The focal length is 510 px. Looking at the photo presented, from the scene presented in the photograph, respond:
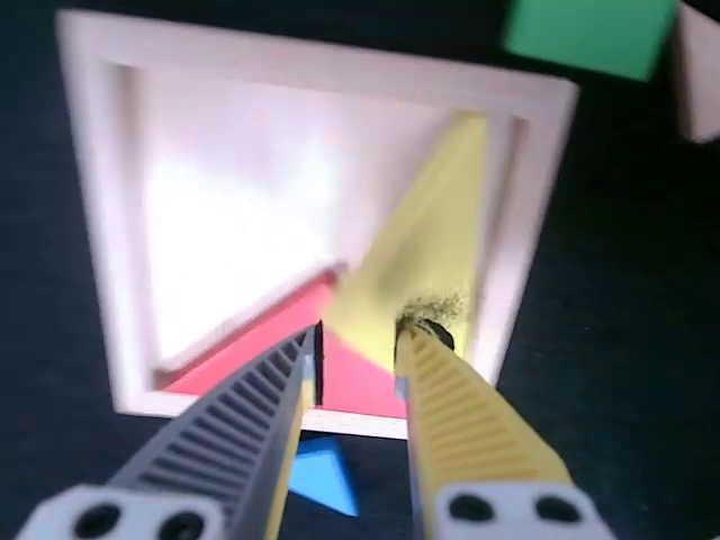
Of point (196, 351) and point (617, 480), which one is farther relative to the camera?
point (617, 480)

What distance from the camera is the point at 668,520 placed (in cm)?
20.8

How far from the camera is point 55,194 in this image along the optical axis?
0.454 feet

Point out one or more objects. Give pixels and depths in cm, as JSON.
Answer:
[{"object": "yellow triangle", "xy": [428, 249], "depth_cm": 14.7}, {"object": "red triangle", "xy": [253, 339], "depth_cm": 15.9}, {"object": "tray", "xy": [316, 57], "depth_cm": 12.4}]

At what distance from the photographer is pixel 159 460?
0.085m

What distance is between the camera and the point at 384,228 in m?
0.144

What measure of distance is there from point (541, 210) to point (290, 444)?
9.2 centimetres

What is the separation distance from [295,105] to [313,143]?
0.034 ft

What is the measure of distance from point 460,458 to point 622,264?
9.8 cm

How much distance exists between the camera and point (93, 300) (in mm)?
154

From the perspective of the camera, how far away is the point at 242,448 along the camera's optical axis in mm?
88

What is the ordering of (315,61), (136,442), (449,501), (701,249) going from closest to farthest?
(449,501) < (315,61) < (701,249) < (136,442)

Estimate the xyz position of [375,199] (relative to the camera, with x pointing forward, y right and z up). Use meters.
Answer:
(0.141, 0.008, 0.018)

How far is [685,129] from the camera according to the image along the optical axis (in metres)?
0.135

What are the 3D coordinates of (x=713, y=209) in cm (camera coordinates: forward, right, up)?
(14.6, 10.4, 1.5)

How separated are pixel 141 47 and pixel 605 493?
0.219m

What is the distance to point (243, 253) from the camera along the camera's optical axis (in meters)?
0.148

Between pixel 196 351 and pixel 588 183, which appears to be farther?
pixel 196 351
